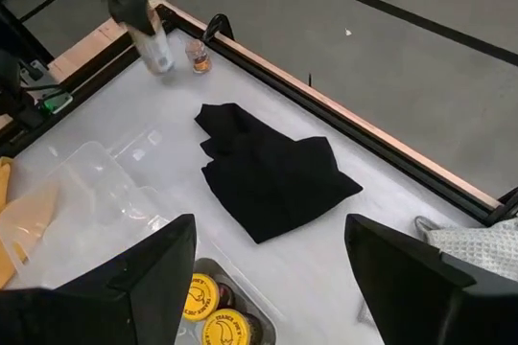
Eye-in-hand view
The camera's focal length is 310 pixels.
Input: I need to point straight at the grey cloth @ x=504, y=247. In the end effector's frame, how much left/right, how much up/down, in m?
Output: right by 0.301 m, down by 0.158 m
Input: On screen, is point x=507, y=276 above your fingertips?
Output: no
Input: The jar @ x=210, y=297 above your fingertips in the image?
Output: no
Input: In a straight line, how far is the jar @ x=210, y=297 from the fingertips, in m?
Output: 0.258 m
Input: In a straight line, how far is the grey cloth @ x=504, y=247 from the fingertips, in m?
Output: 0.406 m
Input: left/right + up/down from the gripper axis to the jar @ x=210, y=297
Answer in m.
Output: left by 0.048 m, down by 0.187 m
